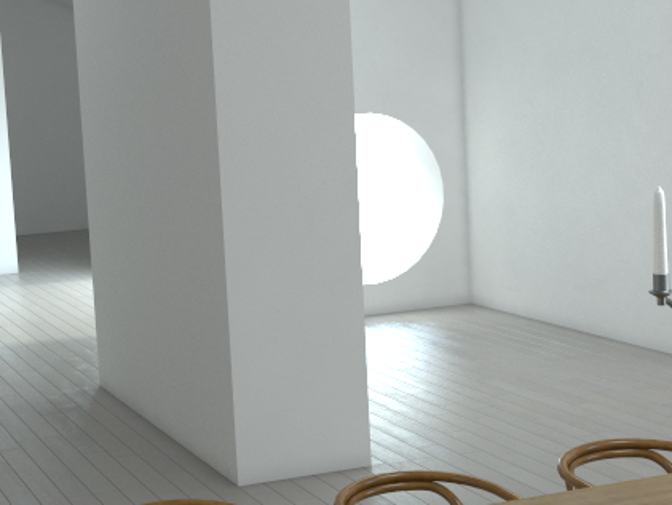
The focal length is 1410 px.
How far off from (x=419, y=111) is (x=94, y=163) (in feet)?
11.5

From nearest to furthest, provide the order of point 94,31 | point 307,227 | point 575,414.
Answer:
1. point 307,227
2. point 575,414
3. point 94,31

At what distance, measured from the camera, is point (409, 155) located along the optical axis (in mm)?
26157

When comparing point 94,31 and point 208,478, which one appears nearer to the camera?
point 208,478

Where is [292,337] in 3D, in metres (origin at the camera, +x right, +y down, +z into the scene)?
(-0.21, 0.41, 6.82)

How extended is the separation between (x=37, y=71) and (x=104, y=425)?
11.9 meters

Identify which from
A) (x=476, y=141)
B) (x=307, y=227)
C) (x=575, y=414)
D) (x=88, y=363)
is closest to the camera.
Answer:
(x=307, y=227)

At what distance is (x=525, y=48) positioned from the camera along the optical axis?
1069 cm

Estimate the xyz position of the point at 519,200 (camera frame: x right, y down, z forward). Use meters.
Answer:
(1.39, -0.40, 10.98)

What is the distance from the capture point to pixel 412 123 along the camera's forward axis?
1145 cm

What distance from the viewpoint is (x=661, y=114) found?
9.30 meters

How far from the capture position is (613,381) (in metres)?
8.72

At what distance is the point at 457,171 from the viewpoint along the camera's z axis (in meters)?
11.7

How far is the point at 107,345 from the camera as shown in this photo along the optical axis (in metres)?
8.90

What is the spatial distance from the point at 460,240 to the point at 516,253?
737mm

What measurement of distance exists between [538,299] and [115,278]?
3.68m

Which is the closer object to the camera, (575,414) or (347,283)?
(347,283)

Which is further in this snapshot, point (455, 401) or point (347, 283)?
point (455, 401)

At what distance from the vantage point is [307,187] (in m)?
6.78

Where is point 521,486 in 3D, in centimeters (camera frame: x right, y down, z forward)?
(85, 108, 662)

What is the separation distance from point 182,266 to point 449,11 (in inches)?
196

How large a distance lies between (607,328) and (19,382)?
408cm

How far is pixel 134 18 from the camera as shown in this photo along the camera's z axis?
25.1ft
